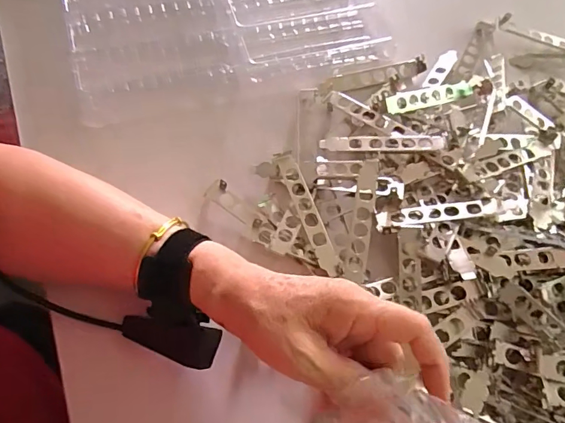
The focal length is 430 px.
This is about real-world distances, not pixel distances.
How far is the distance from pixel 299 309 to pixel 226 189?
17.2cm

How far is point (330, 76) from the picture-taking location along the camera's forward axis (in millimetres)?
469

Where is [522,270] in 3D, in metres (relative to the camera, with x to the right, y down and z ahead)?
(0.204, 0.051, 0.371)

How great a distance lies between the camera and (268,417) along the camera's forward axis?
34.0 cm

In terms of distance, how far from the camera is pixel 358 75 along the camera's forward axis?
0.474 m

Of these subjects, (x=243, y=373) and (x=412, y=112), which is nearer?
(x=243, y=373)

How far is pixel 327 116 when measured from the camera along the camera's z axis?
1.495 ft

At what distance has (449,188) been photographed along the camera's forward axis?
41.4 cm

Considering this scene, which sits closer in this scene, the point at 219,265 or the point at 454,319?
the point at 219,265

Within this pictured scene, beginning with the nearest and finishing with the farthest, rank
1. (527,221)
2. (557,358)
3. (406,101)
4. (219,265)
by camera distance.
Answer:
(219,265) < (557,358) < (527,221) < (406,101)

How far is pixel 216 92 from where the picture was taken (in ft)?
1.517

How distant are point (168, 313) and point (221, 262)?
59 millimetres

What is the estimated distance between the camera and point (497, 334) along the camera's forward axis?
14.04 inches

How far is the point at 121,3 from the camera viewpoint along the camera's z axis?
497 mm

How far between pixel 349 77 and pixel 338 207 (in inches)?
6.32

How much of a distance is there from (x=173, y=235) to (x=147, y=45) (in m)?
0.275

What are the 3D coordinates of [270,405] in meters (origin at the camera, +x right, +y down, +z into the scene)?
(-0.009, 0.153, 0.342)

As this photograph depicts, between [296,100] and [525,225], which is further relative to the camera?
[296,100]

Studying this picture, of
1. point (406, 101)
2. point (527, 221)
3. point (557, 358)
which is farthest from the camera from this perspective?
point (406, 101)

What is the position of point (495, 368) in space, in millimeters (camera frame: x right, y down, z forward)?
(172, 127, 351)

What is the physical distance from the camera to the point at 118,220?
0.307 m

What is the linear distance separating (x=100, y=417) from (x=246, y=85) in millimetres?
336

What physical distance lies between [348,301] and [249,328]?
0.065 metres
